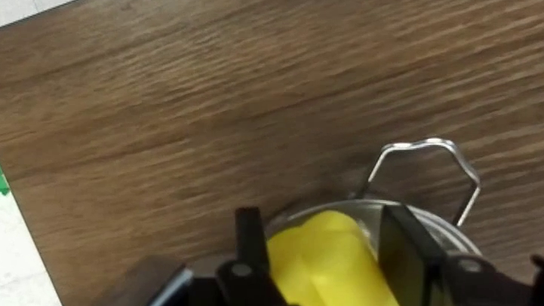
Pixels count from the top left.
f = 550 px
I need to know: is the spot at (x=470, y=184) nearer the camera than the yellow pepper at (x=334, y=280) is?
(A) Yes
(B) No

(B) No

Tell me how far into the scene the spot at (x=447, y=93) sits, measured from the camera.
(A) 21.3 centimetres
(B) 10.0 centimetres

(A) 21.3 centimetres

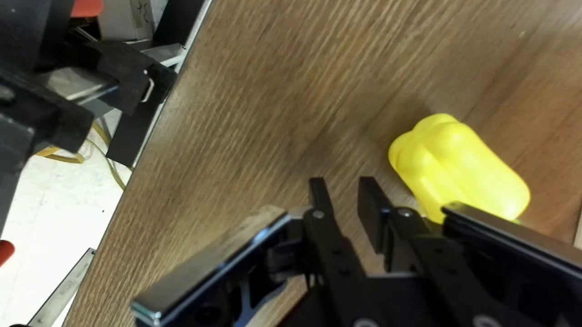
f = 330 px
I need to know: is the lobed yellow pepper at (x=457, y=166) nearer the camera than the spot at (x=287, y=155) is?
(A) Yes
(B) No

(A) Yes

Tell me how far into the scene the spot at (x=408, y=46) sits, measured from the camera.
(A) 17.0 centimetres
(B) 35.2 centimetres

(A) 17.0 centimetres

